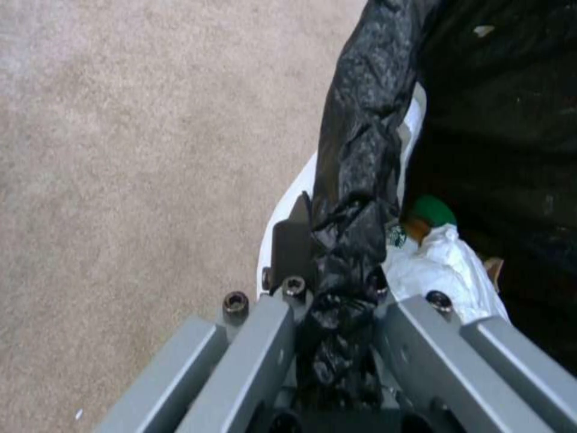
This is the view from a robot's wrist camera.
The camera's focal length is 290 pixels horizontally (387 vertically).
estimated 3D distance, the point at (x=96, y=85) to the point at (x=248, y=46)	34.8 centimeters.
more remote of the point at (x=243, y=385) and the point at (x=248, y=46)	The point at (x=248, y=46).
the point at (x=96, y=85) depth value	52.3 centimeters.
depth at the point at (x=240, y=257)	48.9 centimeters.
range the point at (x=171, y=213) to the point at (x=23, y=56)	34.1 centimeters.
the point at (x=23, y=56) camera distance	50.4 centimeters.
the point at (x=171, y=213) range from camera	46.7 centimeters.
